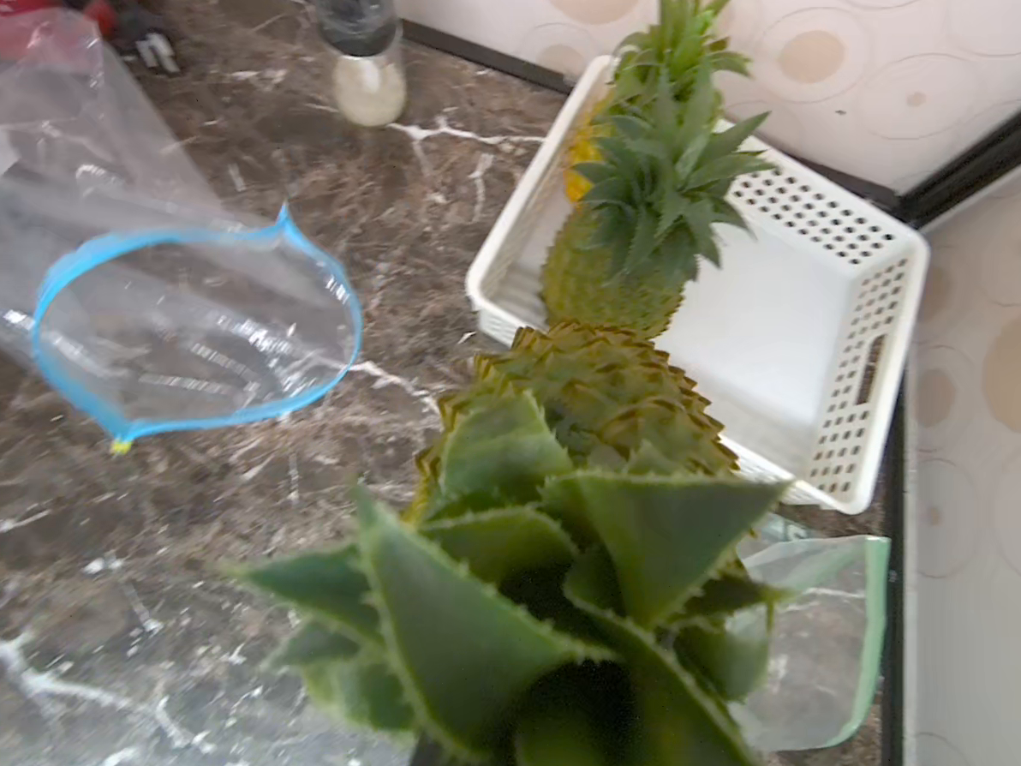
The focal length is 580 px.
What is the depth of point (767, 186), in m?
0.551
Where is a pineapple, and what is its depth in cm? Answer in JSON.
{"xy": [640, 230], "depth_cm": 31.8}
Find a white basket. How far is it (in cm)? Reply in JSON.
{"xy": [788, 334], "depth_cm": 55.4}
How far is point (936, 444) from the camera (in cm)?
57.5
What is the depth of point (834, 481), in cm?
46.3
